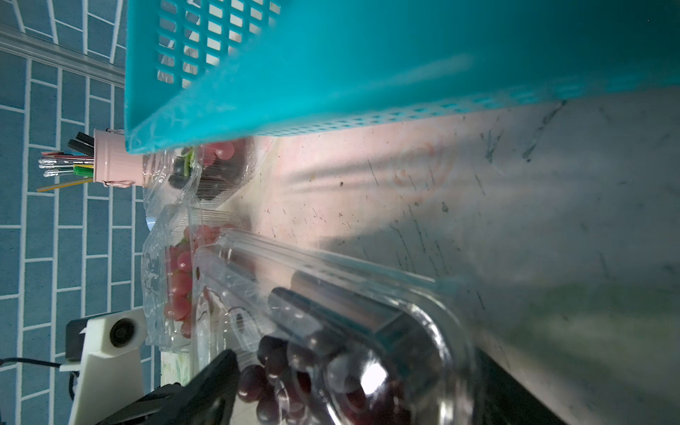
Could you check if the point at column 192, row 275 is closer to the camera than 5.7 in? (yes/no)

No

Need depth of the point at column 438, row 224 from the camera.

About 4.8 in

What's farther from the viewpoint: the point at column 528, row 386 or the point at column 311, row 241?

The point at column 311, row 241

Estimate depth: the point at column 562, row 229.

About 3.6 in

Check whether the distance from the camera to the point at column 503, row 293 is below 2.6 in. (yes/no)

No

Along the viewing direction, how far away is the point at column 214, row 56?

About 7.2 in

